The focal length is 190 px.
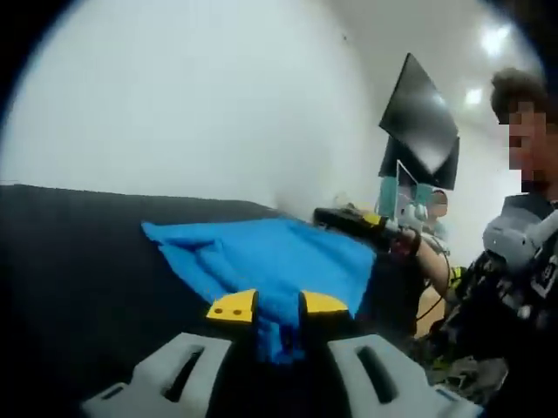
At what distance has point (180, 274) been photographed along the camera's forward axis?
6.89 inches

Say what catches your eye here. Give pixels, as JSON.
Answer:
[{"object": "black tabletop", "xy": [78, 261]}]

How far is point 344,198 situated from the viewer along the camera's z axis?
176.9 cm

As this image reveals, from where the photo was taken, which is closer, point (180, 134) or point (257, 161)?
point (180, 134)

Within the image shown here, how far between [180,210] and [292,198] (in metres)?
0.79

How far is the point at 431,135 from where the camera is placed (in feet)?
1.86

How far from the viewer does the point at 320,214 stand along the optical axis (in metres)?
1.47

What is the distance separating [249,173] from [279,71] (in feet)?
1.73

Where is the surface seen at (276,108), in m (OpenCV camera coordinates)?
(-0.030, -0.481, 0.785)

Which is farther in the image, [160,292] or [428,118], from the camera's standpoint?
[428,118]

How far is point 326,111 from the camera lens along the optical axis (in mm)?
1090

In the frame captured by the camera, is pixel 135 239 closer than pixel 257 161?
Yes

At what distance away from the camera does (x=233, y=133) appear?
26.11 inches

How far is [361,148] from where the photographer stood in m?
1.71

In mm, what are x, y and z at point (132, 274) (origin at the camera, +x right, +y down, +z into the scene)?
(-163, 70, 139)

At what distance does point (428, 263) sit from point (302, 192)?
91.3cm

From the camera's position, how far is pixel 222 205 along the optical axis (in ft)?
1.96

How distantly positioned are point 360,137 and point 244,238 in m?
1.72
